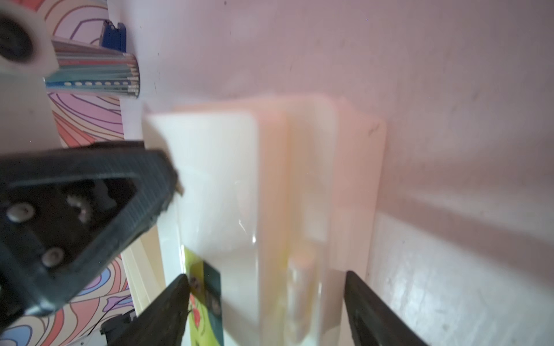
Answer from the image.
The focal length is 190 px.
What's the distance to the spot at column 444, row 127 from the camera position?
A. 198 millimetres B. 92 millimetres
B
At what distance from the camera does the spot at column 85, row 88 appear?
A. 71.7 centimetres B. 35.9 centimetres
B
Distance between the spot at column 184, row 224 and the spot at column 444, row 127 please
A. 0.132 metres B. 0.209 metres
A
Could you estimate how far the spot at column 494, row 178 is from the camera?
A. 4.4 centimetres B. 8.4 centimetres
B
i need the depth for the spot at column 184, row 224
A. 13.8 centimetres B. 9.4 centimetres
B
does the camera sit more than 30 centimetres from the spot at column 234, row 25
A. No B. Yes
A
